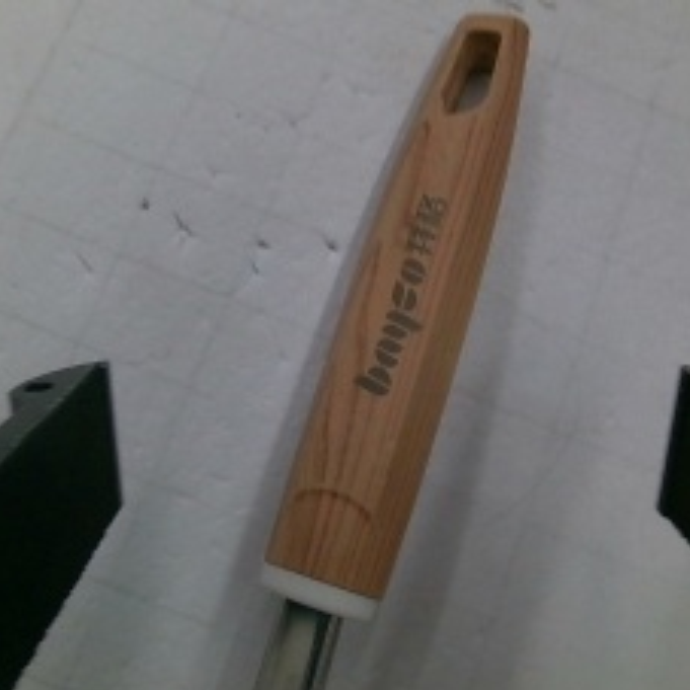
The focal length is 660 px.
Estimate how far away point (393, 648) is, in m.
0.126
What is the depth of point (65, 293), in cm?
13.1
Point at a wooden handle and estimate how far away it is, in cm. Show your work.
Position in the image: (402, 320)
Endpoints: (354, 280), (470, 317)
Size in pixels = √((470 - 354)² + (317 - 280)²) = 122 px
Actual size ≈ 2.2 cm
Distance from the camera = focal length × actual size / size in pixels = 660 × 2.2 / 122 = 11.9 cm
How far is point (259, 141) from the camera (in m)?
0.140
